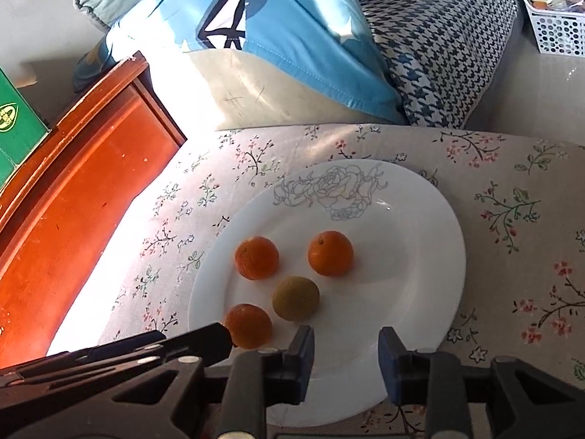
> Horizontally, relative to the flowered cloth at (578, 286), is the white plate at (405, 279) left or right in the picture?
left
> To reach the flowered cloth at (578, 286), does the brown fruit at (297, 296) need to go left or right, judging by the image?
right
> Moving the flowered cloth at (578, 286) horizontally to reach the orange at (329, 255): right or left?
left
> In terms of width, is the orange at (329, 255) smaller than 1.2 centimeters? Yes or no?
No.
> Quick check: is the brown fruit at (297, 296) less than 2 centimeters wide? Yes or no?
No.
